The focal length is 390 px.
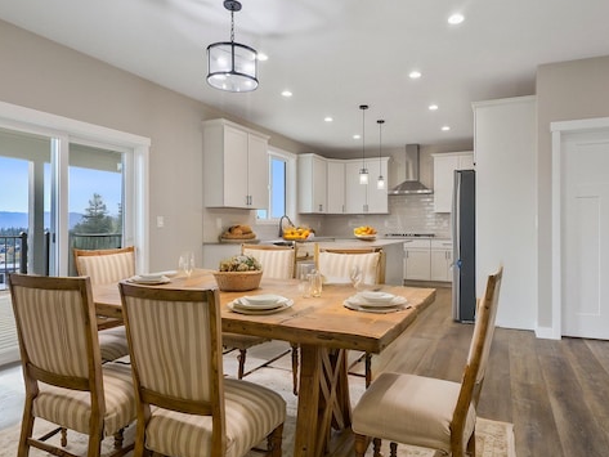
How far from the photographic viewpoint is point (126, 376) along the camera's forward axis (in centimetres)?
178

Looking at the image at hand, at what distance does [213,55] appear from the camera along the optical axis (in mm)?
2375

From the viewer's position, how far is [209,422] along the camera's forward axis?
1.38m

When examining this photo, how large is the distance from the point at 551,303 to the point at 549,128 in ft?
5.46

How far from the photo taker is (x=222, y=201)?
4.86 metres

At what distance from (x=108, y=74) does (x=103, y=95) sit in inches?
8.7

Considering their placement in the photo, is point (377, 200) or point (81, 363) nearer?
point (81, 363)

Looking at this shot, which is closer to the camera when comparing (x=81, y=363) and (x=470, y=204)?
(x=81, y=363)

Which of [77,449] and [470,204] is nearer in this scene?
[77,449]

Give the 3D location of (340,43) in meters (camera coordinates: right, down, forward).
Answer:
(0.31, -1.53, 3.15)

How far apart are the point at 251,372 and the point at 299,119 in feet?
12.3

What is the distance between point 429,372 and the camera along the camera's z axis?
2855 millimetres

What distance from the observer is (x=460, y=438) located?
4.21 ft

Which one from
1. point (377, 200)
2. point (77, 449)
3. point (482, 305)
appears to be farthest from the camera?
point (377, 200)

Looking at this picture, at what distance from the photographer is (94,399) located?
1558 mm

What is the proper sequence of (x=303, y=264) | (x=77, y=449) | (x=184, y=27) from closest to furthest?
(x=77, y=449) < (x=184, y=27) < (x=303, y=264)

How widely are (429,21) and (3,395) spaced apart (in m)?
3.85

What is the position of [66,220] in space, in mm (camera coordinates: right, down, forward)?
(-2093, -74, 3698)

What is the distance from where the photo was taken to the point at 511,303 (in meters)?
3.89

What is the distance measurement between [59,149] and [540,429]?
416cm

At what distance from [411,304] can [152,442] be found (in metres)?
1.15

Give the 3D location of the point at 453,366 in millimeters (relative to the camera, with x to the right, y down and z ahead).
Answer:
(1179, 1078, 2946)

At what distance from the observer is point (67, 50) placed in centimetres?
351
